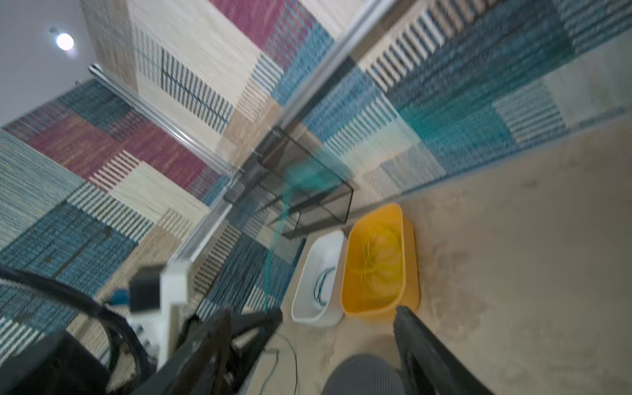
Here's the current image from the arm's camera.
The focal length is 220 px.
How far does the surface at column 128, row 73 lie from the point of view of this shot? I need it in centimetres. About 71.0cm
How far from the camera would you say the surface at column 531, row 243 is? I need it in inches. About 13.3in
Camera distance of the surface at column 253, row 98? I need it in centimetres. About 61.0cm
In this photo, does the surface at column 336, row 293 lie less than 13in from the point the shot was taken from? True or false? False
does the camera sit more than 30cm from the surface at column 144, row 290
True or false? False
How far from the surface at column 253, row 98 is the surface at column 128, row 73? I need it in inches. About 17.9in
